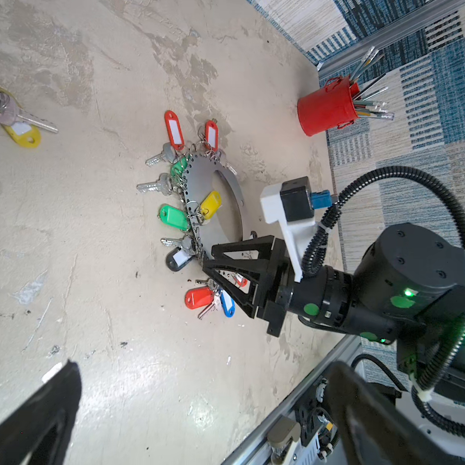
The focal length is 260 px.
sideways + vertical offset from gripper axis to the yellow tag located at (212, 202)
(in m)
0.015 right / 0.051 down
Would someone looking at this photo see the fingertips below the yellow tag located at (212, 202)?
yes
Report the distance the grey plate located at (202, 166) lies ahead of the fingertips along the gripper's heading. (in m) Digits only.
0.302
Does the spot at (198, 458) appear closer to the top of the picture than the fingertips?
no
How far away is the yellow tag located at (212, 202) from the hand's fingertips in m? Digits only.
0.279
